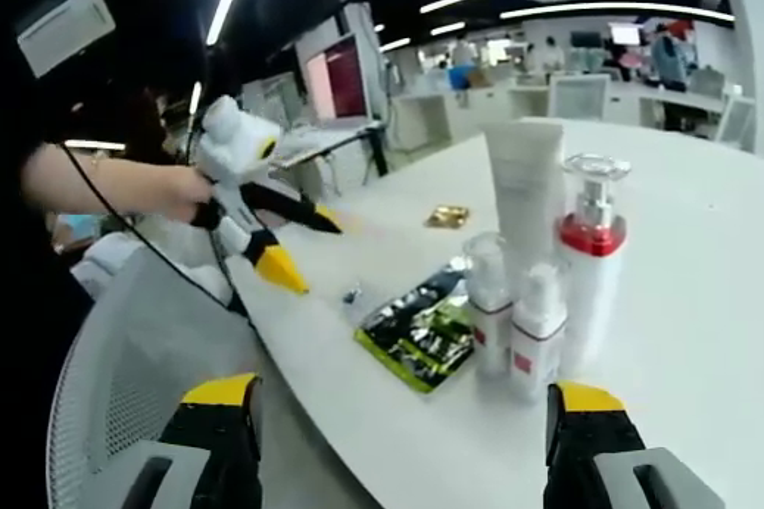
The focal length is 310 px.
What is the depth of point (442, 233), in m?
0.452
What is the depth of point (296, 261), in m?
0.488
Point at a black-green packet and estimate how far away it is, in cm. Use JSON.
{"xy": [418, 322], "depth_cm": 30.0}
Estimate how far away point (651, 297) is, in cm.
23.1
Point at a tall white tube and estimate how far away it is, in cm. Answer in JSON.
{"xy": [524, 190], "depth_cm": 17.7}
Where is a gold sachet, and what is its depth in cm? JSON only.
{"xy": [446, 216], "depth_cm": 49.5}
